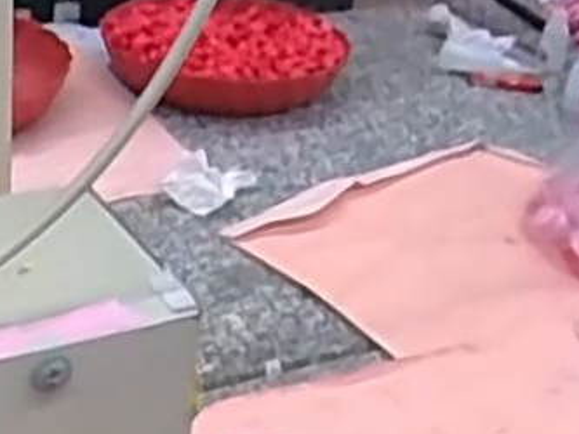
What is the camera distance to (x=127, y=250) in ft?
1.059

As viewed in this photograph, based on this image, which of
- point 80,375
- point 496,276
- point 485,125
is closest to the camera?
point 80,375

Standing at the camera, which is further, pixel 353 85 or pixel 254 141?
pixel 353 85

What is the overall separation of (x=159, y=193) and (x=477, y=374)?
12.35 inches

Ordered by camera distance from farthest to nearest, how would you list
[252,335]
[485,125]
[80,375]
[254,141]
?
1. [485,125]
2. [254,141]
3. [252,335]
4. [80,375]

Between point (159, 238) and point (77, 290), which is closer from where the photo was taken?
point (77, 290)

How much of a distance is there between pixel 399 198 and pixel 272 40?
0.304 metres

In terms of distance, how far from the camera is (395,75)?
129.7cm

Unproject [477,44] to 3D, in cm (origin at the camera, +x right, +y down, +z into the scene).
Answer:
(21.5, -20.1, 138.0)

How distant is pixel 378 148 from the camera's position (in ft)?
3.697

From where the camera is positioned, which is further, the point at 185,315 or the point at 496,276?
the point at 496,276

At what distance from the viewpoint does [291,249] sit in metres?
0.927

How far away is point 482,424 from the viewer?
29.25 inches

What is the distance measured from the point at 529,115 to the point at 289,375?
22.58 inches

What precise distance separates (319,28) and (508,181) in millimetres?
315

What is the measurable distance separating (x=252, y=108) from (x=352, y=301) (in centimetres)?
34.5

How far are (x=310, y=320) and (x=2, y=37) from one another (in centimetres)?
35.1

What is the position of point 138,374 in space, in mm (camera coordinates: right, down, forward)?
(-39, 40, 296)

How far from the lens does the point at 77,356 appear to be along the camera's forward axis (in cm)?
28.5

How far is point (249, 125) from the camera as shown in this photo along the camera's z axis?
1132mm

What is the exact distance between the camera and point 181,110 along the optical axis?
1129 mm

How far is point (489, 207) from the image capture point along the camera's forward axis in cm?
100.3

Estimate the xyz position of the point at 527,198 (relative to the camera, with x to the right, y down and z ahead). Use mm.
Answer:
(195, -16, 1002)
